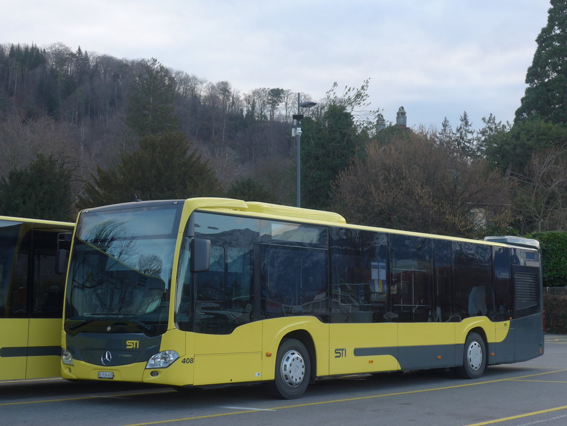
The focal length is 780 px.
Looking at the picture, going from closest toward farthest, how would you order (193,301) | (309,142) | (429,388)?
(193,301), (429,388), (309,142)

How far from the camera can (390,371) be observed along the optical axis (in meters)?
14.1

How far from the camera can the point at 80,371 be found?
442 inches

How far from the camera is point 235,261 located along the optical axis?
1142 cm

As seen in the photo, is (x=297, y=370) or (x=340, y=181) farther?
(x=340, y=181)

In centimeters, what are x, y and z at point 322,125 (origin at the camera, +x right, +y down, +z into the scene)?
(262, -590, 5230)

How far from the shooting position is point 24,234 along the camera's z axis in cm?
1233

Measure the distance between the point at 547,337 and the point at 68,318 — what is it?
2625 cm

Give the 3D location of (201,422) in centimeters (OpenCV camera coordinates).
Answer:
(-102, 260, 975)

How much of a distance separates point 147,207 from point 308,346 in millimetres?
3446

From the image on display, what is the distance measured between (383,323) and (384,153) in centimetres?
2695

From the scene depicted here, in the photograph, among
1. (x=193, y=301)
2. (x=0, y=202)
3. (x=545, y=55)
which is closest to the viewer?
(x=193, y=301)

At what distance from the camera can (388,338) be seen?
14.0 metres

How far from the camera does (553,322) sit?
1395 inches

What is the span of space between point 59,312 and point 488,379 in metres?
8.77

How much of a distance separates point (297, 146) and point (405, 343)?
48.2 feet

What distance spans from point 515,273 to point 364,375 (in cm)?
419

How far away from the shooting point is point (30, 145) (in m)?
55.2

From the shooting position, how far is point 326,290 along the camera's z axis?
1290 centimetres

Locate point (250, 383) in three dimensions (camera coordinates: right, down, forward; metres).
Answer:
(-0.50, 2.59, 11.89)

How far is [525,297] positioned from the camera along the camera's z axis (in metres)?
18.1

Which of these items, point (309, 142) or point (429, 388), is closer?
point (429, 388)

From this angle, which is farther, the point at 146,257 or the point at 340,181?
the point at 340,181
